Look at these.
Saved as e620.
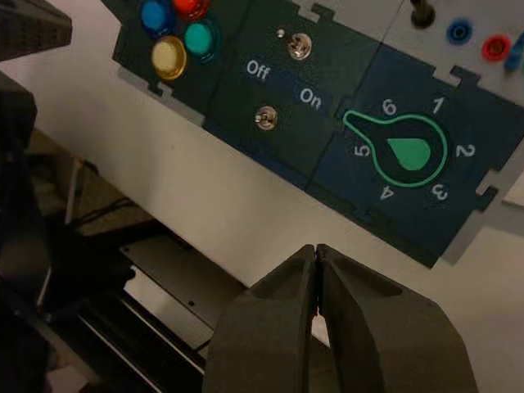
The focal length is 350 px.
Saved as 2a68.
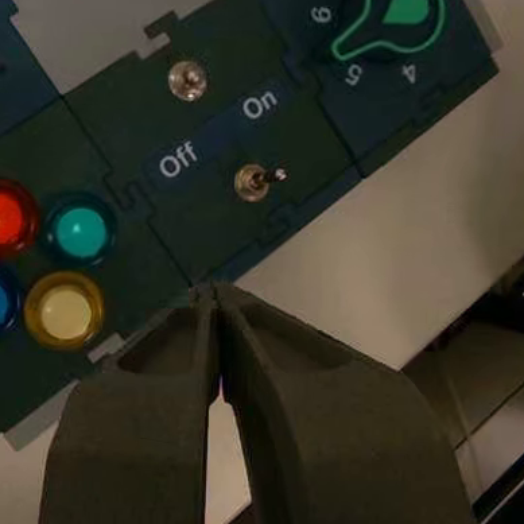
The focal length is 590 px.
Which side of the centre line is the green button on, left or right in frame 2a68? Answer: left
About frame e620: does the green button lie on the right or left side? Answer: right
